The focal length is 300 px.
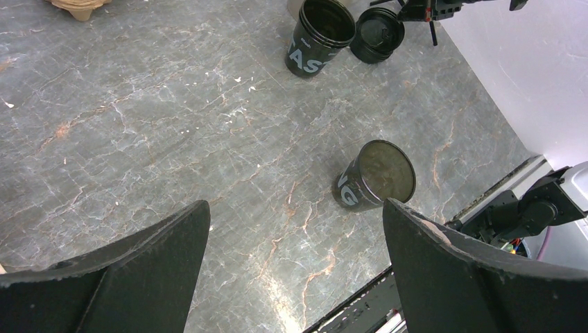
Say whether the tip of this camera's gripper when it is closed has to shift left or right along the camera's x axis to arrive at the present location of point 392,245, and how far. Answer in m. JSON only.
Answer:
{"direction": "right", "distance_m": 0.043}

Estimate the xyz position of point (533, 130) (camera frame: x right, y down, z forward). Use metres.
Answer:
(0.560, -0.089, 0.707)

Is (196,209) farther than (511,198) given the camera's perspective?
No

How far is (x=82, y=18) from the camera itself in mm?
385

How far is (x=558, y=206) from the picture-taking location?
43.4 cm

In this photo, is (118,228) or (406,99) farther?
(406,99)

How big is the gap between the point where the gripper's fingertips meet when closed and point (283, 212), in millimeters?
261

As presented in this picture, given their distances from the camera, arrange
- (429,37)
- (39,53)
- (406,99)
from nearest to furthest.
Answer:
(39,53), (406,99), (429,37)

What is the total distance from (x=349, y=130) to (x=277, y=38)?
203mm

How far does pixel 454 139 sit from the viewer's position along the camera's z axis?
1.996ft

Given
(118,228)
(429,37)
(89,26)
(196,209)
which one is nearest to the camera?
(196,209)

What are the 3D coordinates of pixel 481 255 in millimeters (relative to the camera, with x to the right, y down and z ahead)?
(48, 23, 78)

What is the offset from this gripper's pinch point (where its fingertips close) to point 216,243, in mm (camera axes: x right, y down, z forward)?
(-96, 72, 208)

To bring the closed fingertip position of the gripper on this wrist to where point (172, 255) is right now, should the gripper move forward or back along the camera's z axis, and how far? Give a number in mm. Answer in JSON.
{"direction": "back", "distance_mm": 46}

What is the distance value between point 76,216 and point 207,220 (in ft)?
0.83

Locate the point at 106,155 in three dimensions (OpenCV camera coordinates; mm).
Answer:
(-223, -14, 345)

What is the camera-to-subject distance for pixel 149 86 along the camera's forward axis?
0.40 m

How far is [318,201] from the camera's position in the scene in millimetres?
433

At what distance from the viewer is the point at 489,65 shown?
731 millimetres

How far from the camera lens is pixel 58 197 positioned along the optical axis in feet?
1.02

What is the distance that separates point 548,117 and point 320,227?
2.102 feet

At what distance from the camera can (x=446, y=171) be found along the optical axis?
56.4 centimetres

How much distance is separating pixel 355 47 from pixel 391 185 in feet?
1.06

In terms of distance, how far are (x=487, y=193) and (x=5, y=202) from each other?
725 mm

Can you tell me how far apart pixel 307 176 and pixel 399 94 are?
288 millimetres

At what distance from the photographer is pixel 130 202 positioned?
1.107 feet

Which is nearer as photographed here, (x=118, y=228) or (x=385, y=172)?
(x=118, y=228)
